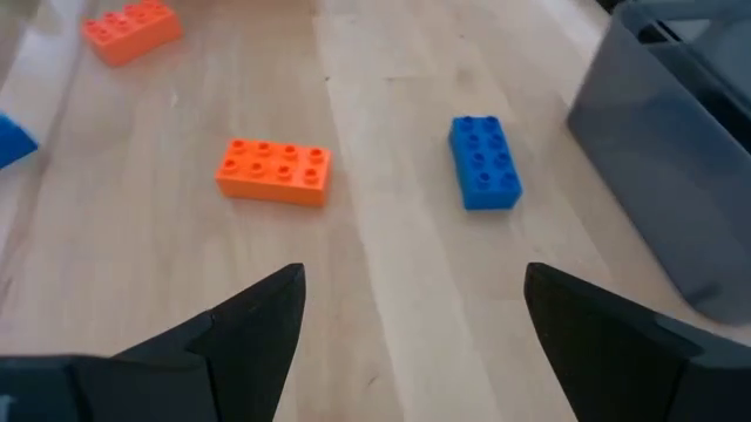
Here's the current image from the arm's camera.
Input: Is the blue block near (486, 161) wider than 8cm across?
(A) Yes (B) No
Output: B
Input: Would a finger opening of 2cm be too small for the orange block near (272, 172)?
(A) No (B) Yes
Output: B
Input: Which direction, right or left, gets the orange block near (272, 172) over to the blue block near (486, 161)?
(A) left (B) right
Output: B
